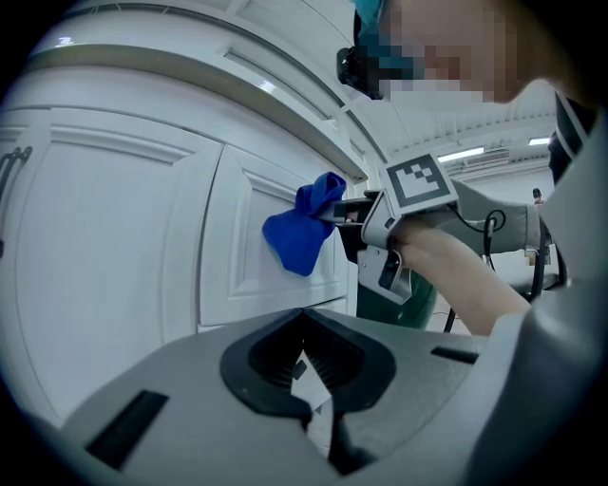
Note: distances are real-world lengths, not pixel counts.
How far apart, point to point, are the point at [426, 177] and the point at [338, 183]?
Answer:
About 12 centimeters
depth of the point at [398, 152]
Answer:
About 254 centimeters
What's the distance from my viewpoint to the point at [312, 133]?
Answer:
About 24 centimeters
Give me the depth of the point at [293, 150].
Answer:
About 24 centimeters
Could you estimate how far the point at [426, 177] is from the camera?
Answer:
About 11 centimeters
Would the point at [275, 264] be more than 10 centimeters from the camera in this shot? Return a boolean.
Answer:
True
